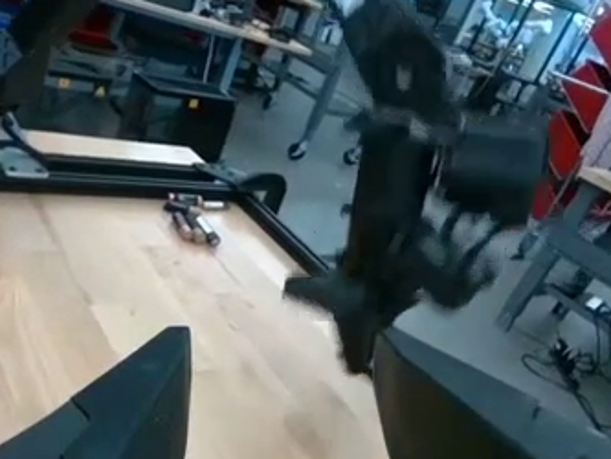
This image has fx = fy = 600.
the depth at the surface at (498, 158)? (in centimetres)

In camera coordinates, the surface at (498, 158) has a depth of 45.7 centimetres.

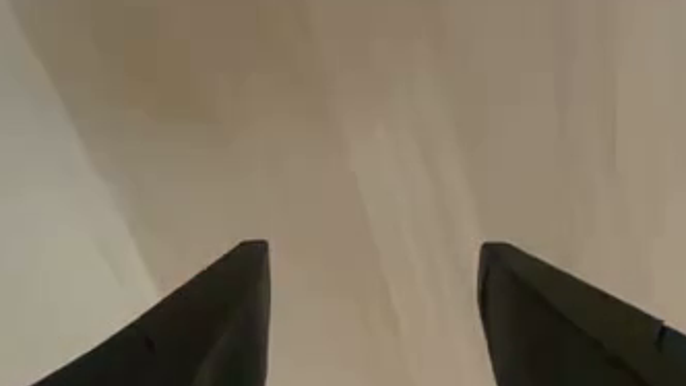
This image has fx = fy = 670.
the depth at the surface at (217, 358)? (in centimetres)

In camera coordinates, the surface at (217, 358) has a depth of 7.1 centimetres.

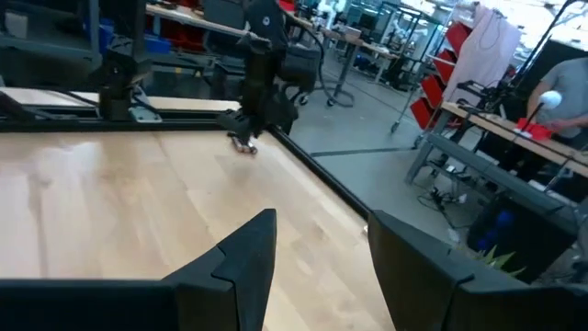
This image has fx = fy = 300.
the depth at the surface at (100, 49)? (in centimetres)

In camera coordinates, the surface at (100, 49) has a depth of 225.1 centimetres.

